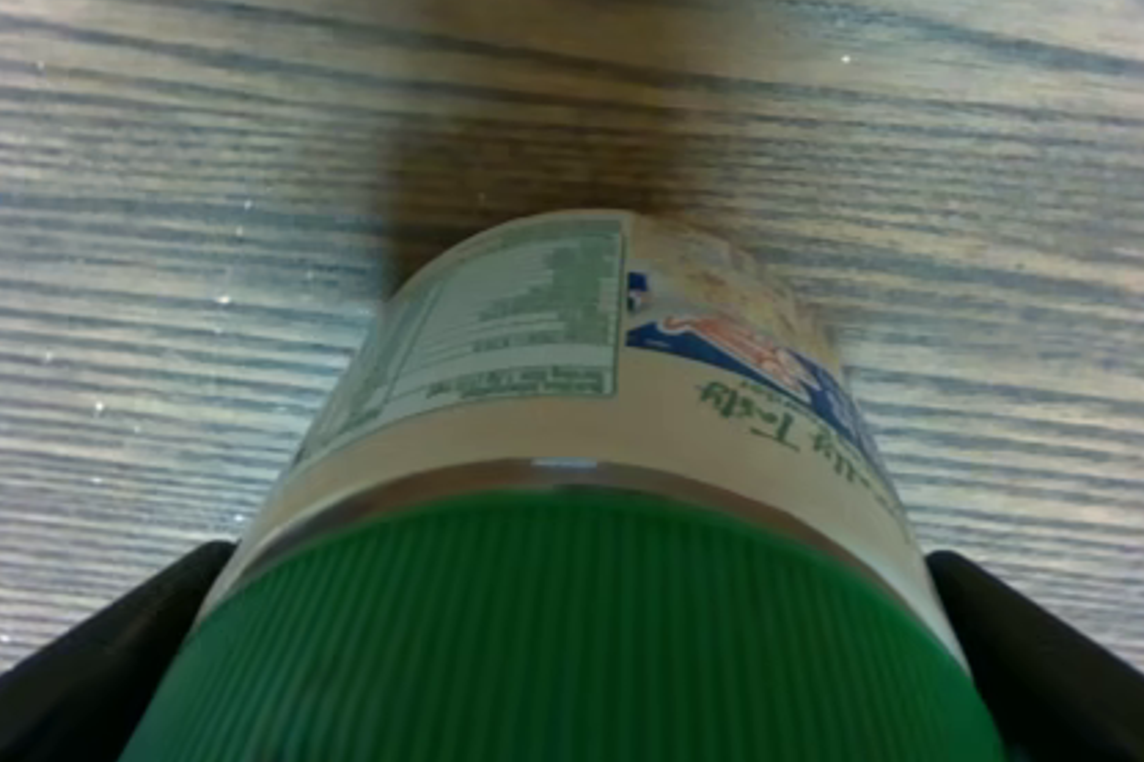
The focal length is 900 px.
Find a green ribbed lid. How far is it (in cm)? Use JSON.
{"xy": [507, 628], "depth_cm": 5.3}
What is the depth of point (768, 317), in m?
0.097
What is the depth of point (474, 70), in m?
0.110
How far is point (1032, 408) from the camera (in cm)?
12.4
